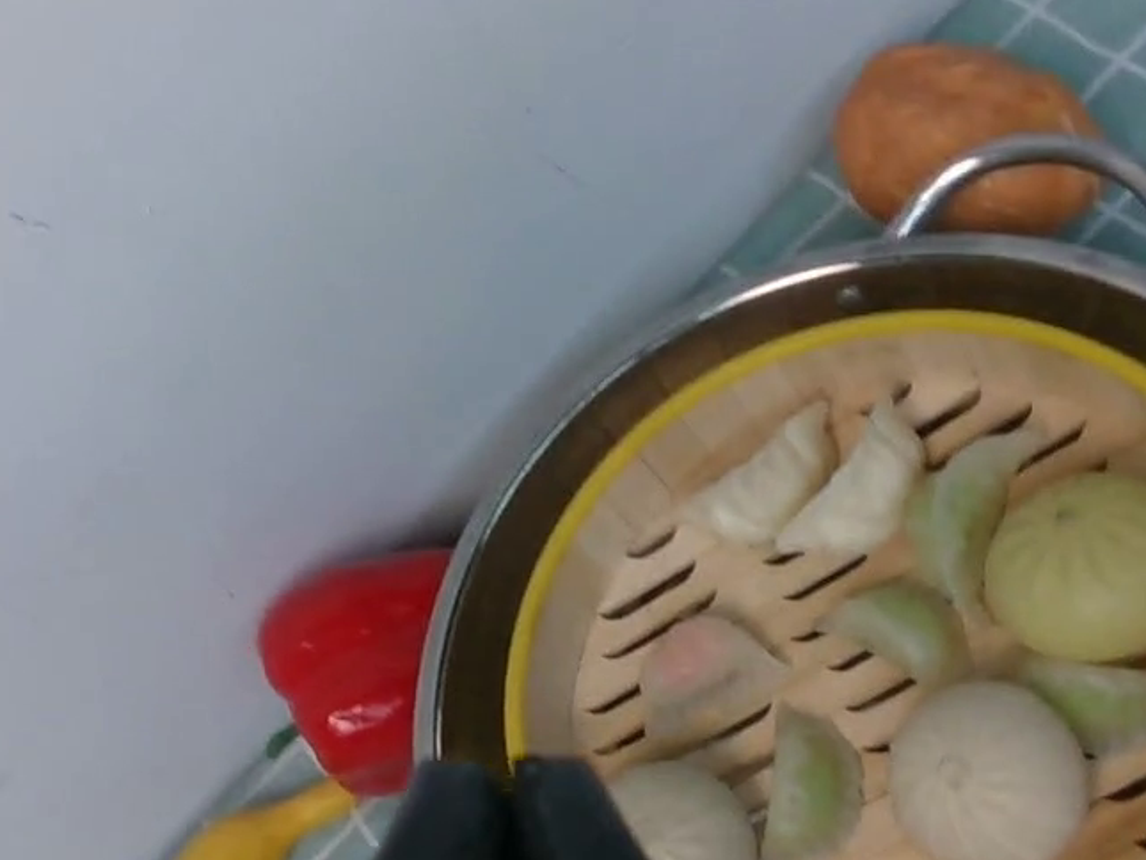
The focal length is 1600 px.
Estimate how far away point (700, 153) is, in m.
0.55
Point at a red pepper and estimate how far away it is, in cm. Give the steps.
Position in the image: (349, 619)
Edges: (322, 769), (359, 562)
Apparent size = √((359 − 322)² + (769 − 562)²) = 210 px
Actual size ≈ 6.9 cm
Distance from the camera = focal length × actual size ÷ apparent size = 1600 × 6.9 ÷ 210 = 52.6 cm
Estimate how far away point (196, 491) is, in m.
0.49
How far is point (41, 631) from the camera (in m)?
0.48
